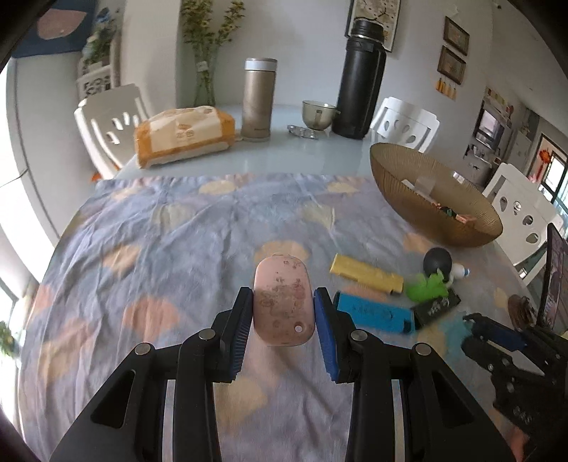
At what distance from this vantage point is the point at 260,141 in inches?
18.28

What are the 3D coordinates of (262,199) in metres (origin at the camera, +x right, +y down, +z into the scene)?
(-0.026, -0.051, 0.289)

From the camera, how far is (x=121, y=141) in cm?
46.8

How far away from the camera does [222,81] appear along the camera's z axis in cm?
74.9

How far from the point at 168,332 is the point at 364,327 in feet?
0.533

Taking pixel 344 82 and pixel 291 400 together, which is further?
pixel 344 82

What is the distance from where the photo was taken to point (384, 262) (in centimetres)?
23.2

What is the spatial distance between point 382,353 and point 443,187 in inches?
17.08

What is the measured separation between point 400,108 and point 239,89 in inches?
28.04

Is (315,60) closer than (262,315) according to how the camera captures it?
No

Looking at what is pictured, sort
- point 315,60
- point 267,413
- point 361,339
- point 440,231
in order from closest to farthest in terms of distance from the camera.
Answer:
point 361,339 → point 267,413 → point 440,231 → point 315,60

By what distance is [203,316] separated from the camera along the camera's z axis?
0.536 ft

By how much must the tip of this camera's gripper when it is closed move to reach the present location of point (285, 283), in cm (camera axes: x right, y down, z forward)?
(0.2, -0.8, -0.1)

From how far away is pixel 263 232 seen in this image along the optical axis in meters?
0.245

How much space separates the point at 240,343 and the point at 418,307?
17.8 centimetres

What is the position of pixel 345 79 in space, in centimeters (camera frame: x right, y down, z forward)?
(18.4, -45.7, 49.0)

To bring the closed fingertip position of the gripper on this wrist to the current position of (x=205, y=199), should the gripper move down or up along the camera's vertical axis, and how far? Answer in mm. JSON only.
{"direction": "up", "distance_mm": 85}

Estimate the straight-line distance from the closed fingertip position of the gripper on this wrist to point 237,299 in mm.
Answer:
32

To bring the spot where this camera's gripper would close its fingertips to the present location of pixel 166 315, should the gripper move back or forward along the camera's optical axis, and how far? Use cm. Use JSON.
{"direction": "forward", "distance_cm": 2.6}

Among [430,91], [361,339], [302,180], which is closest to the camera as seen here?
[361,339]

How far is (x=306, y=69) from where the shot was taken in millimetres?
776

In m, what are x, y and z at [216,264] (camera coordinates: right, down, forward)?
(-0.063, 0.026, 0.204)

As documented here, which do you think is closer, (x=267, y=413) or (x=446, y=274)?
(x=267, y=413)

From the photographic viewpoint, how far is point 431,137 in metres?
0.597

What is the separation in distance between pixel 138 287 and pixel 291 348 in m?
0.147

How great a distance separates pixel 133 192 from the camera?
0.898 feet

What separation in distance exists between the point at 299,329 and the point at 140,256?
0.593 ft
